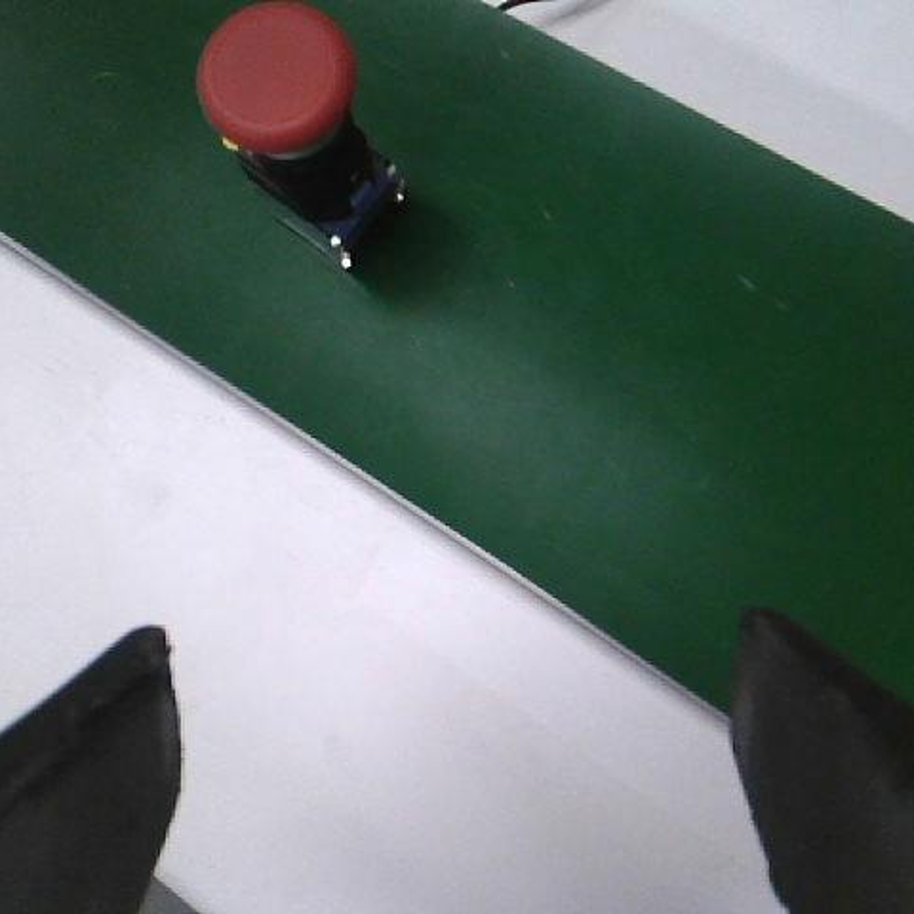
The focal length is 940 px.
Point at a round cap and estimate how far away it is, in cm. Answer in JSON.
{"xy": [278, 65], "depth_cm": 21.6}
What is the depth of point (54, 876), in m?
0.081
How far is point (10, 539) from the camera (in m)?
0.364
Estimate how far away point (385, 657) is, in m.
0.335
